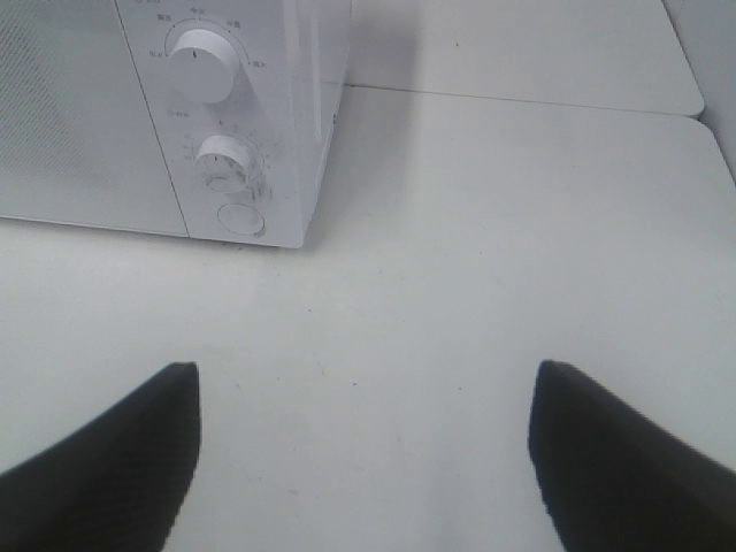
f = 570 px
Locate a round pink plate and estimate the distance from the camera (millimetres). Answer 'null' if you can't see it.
null
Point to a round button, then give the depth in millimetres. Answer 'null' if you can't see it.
(239, 217), 436 mm
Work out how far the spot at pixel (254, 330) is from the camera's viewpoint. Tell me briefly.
Somewhere near 430 mm.
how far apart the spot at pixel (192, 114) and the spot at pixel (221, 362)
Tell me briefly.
Estimated: 173 mm.
